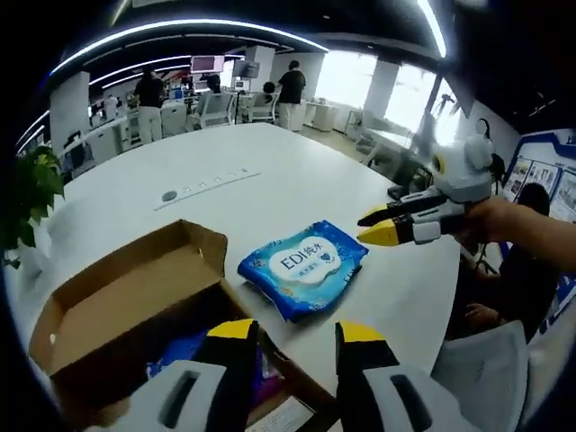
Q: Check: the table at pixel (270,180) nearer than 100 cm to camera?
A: yes
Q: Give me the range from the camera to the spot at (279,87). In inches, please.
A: 95.7 in
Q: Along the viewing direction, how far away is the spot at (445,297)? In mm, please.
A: 289 mm
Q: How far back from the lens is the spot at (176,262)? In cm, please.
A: 20.2 cm
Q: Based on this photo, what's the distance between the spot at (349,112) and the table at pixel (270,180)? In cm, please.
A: 427.8 cm
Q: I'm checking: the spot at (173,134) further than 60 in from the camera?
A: yes
